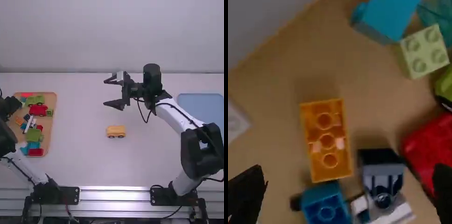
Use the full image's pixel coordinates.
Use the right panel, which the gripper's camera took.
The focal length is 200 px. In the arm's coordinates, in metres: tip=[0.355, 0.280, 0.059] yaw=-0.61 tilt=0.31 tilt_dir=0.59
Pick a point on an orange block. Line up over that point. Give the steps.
Orange block: pixel (327, 139)
Going straight down, the gripper lands at: (340, 136)
Gap right in the image ≈ -0.010 m
Gap up in the image ≈ -0.003 m
Image right, in the arm's axes = (cos(yaw), sin(yaw)) = (cos(-0.61), sin(-0.61)) = (0.820, -0.573)
Image up, in the arm's axes = (-sin(yaw), cos(yaw)) = (0.573, 0.820)
Move = gap right × image right + gap up × image up = -0.010 × (0.820, -0.573) + (-0.003) × (0.573, 0.820) = (-0.010, 0.003) m
Target = tip + move = (0.355, 0.280) + (-0.010, 0.003) = (0.345, 0.283) m
Length of the move = √((-0.010)² + 0.003²) = 0.010 m
Lined up before the move (within 0.02 m)? 0.010 < 0.02, so yes
